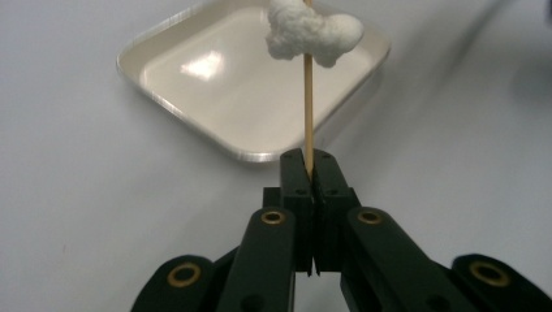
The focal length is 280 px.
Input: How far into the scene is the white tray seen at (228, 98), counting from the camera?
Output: Its depth is about 0.190 meters.
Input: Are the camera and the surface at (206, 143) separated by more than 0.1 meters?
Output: Yes.
